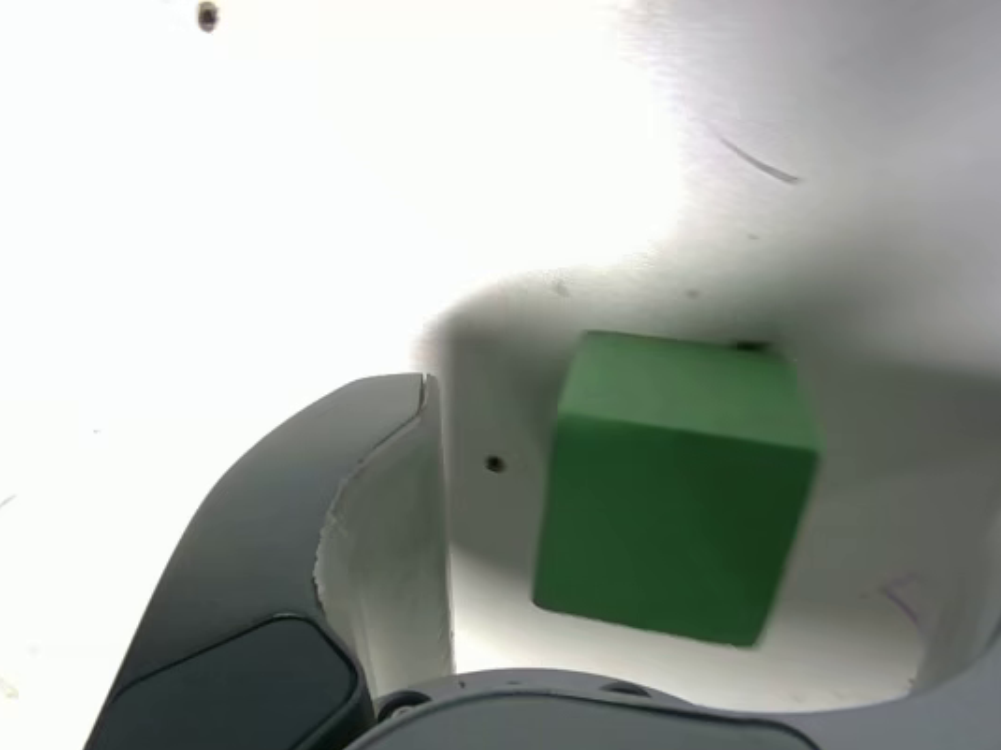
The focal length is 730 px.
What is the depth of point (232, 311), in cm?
16.6
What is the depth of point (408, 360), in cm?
16.0
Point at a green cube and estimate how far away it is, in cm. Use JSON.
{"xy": [685, 457], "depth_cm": 11.0}
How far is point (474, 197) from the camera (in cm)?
14.0
